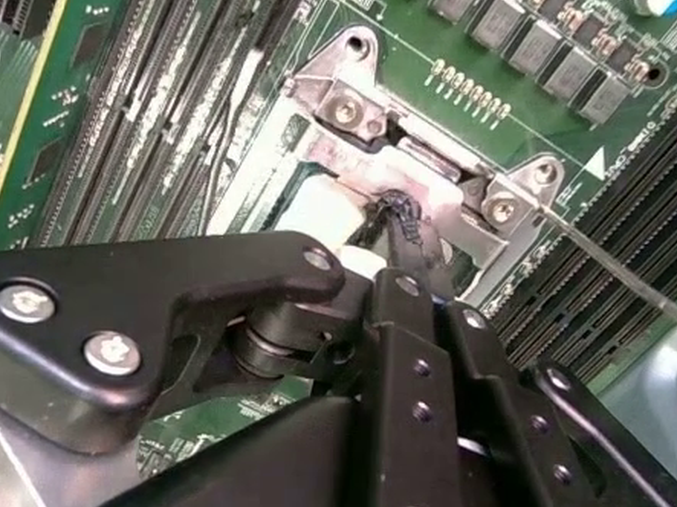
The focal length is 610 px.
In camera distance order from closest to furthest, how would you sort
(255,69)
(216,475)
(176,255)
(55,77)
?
(216,475), (176,255), (55,77), (255,69)

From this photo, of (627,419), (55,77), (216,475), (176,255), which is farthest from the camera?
(627,419)

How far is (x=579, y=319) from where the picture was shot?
0.563 ft

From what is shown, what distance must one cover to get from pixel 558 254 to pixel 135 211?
4.52 inches

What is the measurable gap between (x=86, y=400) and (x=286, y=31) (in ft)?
0.34

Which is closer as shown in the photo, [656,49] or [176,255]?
[176,255]

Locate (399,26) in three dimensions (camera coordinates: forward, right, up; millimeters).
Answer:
(141, 14, 52)

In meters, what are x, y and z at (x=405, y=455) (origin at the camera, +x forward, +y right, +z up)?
(0.074, 0.008, -0.025)

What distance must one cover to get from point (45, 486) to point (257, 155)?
10.3 centimetres

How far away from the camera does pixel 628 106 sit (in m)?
0.15

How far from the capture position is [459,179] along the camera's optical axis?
0.15 metres

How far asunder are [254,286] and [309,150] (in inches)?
2.24

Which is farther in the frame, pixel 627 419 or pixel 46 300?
pixel 627 419

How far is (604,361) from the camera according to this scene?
178 mm

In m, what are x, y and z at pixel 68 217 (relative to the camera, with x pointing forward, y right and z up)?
(0.163, -0.072, 0.009)

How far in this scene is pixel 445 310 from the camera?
0.428ft

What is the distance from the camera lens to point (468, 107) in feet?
0.49

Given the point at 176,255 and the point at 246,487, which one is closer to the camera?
the point at 246,487

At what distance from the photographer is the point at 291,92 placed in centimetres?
14.8

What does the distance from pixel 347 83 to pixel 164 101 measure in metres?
0.04

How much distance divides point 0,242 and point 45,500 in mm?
99

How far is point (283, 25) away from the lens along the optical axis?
0.463 feet

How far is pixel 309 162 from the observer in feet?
0.50
